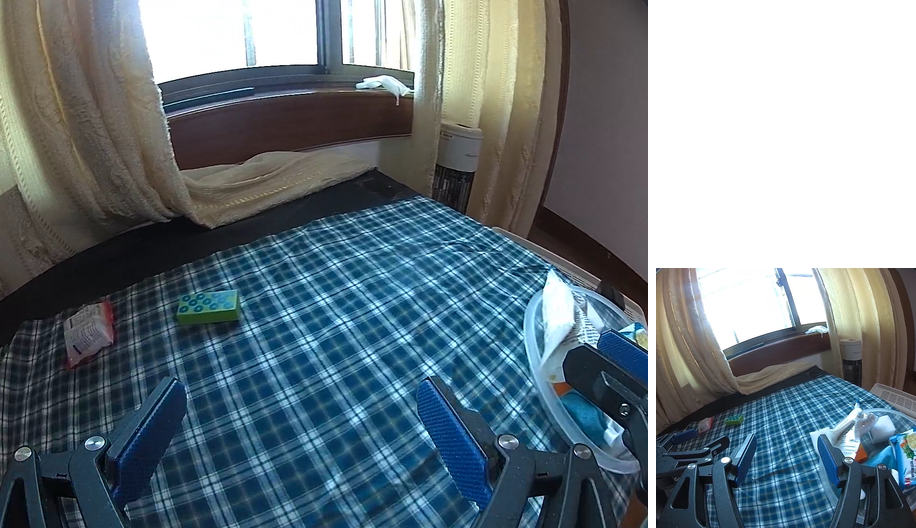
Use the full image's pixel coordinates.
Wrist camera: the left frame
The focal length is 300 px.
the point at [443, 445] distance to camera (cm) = 8
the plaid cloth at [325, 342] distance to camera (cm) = 25
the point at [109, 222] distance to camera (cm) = 34
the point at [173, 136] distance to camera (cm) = 38
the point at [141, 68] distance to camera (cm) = 24
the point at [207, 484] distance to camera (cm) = 15
